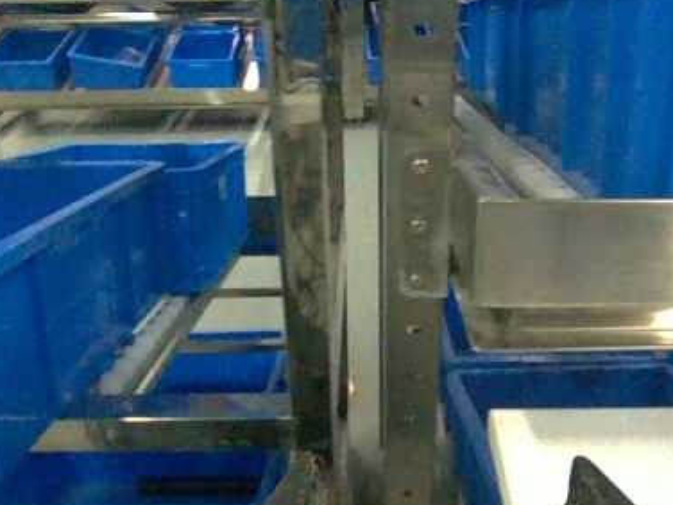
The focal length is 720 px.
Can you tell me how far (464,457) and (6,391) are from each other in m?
0.60

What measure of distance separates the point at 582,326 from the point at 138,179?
0.52 m

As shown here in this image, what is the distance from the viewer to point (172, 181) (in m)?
0.90

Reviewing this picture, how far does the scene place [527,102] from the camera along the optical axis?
764 millimetres

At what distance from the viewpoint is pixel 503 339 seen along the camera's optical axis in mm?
479

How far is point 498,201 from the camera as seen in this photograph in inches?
16.81

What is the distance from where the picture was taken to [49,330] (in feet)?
1.93

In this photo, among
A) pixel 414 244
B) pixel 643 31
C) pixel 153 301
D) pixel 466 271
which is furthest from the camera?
pixel 153 301

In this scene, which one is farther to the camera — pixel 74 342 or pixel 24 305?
pixel 74 342

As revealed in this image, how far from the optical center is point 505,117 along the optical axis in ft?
2.99

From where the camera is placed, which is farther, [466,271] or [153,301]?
[153,301]

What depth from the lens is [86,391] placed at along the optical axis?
679mm

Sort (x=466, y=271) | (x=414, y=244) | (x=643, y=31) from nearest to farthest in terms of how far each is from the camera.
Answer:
1. (x=643, y=31)
2. (x=466, y=271)
3. (x=414, y=244)

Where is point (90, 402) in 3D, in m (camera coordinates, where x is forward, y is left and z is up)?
(0.662, 0.225, -0.139)

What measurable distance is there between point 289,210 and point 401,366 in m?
0.18

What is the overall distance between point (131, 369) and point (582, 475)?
2.334 ft

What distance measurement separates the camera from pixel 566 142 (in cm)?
57.5

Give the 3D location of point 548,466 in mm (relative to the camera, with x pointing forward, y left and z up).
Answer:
(475, -146, -148)

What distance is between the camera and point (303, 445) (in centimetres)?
64.2

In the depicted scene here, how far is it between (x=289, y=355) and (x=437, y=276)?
0.462 ft

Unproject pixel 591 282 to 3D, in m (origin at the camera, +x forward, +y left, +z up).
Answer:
(0.440, -0.160, -0.019)

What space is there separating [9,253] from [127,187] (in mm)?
259

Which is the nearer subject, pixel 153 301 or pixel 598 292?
pixel 598 292
